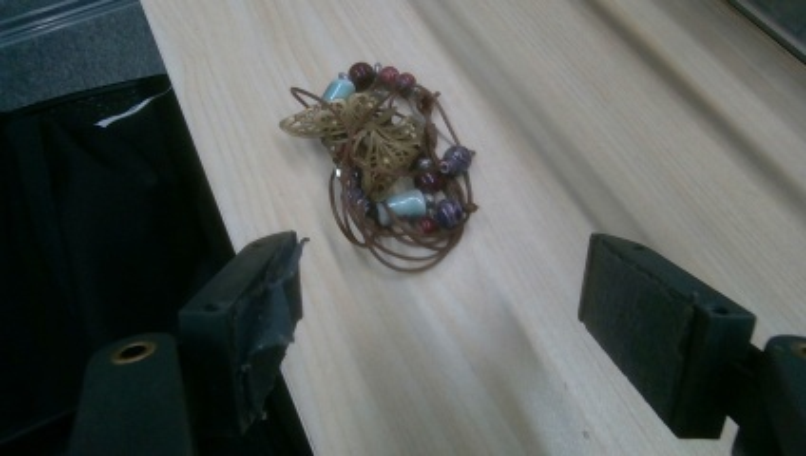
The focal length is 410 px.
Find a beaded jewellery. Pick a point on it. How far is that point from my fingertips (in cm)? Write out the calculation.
Where the fingertips would meet: at (434, 251), depth ~ 11.2 cm
Beaded jewellery: at (402, 192), depth ~ 13.6 cm
Forward = object depth - fingertip depth = 13.6 - 11.2 = 2.4 cm
Right of the fingertips ~ -0.9 cm
Down from the fingertips ~ -1.8 cm
Distance = sqrt(forward**2 + right**2 + down**2) = sqrt(2.4**2 + (-0.9)**2 + (-1.8)**2) = 3.1 cm
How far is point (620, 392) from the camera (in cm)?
12.1
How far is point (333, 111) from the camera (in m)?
0.14
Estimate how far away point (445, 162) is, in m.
0.14
